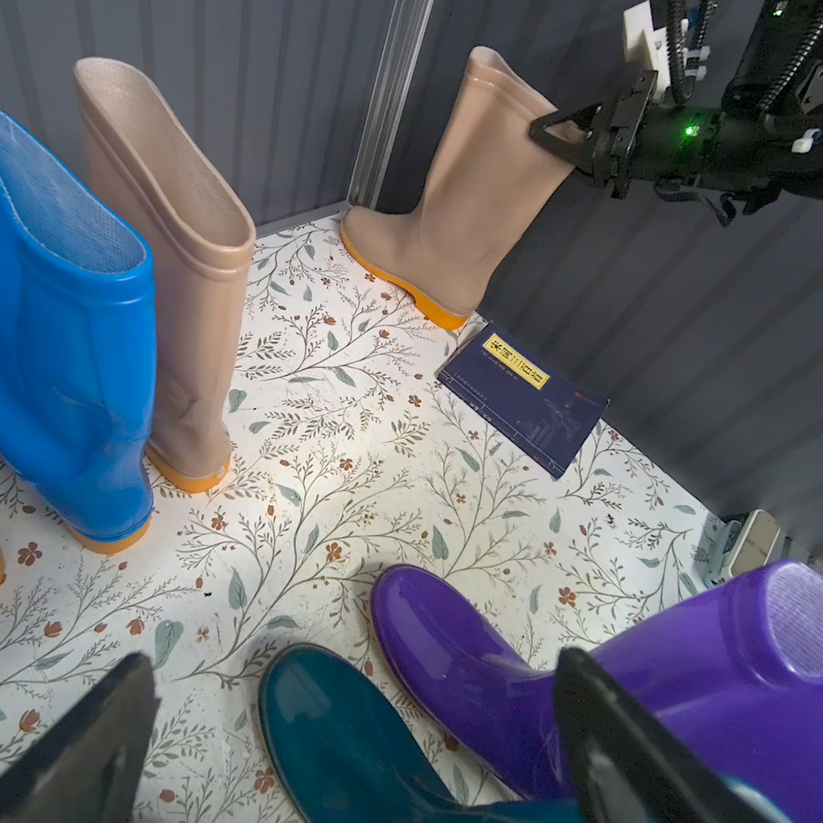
**Question:** Say the move that gets the fingers lined up with the wall-side beige boot at [152, 175]. I need it in inches. Just the number. Positive means right and down.
**Answer:** -3.8, -3.2

**Question:** I need to know whether the glossy dark teal rubber boot at [353, 767] is less than 17 in from the hand's fingertips. Return a boolean.
**Answer:** True

**Question:** What two moves in the plane perpendicular to the gripper's axis would put the TCP in line with the bright blue rain boot at [28, 267] in inches? Just the number. Use signs: + is right and down.
**Answer:** -5.1, -2.1

